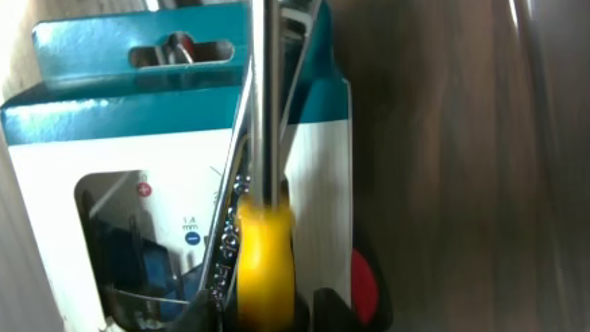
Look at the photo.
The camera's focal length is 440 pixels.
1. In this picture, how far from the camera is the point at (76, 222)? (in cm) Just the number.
10
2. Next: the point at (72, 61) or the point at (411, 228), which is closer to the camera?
point at (72, 61)
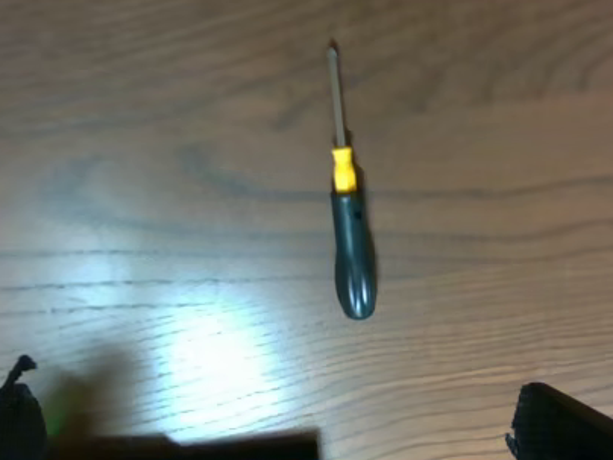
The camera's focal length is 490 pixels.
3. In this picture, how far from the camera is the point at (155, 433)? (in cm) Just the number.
32
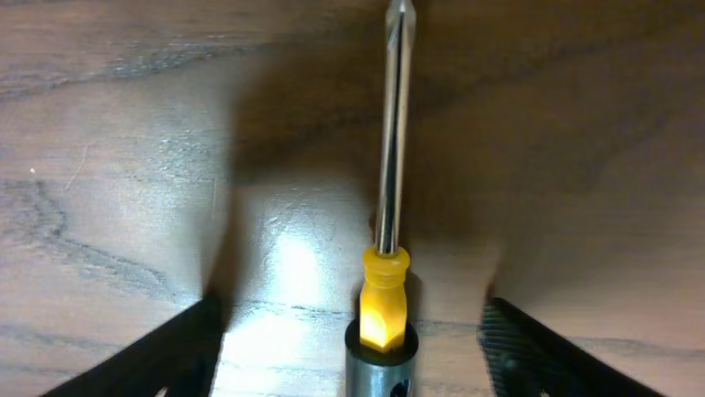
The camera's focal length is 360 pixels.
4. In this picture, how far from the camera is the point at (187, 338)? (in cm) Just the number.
8
